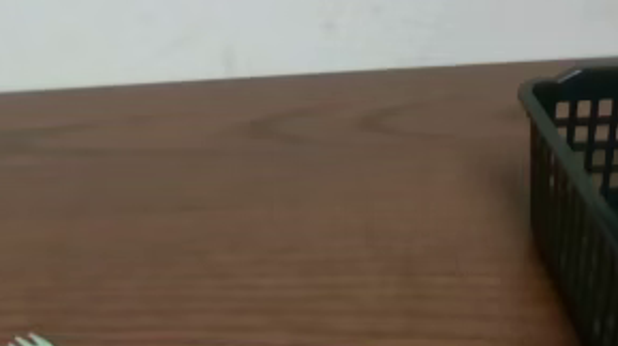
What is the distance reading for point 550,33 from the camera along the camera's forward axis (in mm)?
608

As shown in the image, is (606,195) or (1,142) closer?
(606,195)

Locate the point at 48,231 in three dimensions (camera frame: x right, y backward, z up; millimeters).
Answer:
(-159, -428, -36)

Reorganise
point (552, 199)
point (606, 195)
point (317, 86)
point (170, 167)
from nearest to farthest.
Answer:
point (552, 199), point (606, 195), point (170, 167), point (317, 86)

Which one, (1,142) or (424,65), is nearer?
(1,142)

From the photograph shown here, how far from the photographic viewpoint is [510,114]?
1.726 feet

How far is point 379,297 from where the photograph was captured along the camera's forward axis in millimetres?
359

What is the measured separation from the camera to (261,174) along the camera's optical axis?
470 millimetres

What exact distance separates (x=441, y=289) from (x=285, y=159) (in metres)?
0.17

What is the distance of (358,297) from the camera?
360mm

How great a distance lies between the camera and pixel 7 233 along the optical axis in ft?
1.40

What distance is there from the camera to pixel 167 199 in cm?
45.1

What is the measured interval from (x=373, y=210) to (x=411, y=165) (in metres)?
0.06

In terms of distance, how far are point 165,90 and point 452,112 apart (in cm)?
24.3

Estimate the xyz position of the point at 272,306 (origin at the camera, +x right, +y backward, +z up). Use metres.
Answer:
(-0.018, -0.358, -0.069)

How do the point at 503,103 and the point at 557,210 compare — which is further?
the point at 503,103

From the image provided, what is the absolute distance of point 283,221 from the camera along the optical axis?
424 mm

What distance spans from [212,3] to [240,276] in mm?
292

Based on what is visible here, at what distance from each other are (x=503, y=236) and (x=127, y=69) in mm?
372

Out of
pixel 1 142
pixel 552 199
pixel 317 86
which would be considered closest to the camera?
pixel 552 199

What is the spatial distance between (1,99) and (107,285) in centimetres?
30.1

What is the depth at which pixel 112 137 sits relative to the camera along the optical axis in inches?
20.87

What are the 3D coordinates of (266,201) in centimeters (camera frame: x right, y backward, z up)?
(-2.7, -44.1, -1.8)
